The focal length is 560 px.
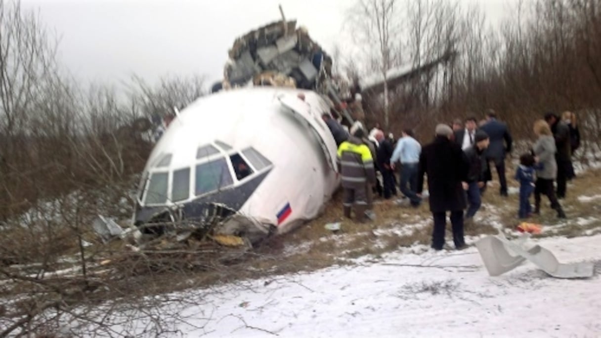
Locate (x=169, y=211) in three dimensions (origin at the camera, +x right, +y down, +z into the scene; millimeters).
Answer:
(-1971, 641, 8445)

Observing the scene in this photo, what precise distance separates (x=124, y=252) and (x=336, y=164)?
238 inches

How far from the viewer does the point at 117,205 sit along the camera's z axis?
35.1 ft

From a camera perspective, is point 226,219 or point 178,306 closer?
point 178,306

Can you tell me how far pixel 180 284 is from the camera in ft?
20.1

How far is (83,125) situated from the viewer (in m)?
18.0

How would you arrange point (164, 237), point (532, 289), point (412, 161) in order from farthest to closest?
point (412, 161) → point (164, 237) → point (532, 289)

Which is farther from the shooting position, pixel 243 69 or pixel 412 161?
pixel 243 69

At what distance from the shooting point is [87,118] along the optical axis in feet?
61.4

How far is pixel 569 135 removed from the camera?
32.4 ft

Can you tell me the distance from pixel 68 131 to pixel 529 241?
14246mm

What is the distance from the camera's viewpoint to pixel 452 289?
18.1 feet

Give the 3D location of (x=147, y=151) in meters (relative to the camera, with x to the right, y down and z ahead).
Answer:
(-4.39, -0.50, 16.08)

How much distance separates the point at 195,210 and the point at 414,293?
4.07 m

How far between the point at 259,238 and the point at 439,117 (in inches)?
578

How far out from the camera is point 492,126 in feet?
33.6

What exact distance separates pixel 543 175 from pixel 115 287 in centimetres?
607

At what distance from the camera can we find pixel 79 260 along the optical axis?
233 inches

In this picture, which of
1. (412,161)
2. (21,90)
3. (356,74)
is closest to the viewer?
(412,161)

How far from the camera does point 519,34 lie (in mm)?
23234

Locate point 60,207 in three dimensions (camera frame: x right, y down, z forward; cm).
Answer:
(-276, 44, 643)

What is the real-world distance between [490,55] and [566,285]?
22263mm

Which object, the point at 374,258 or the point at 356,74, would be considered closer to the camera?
the point at 374,258
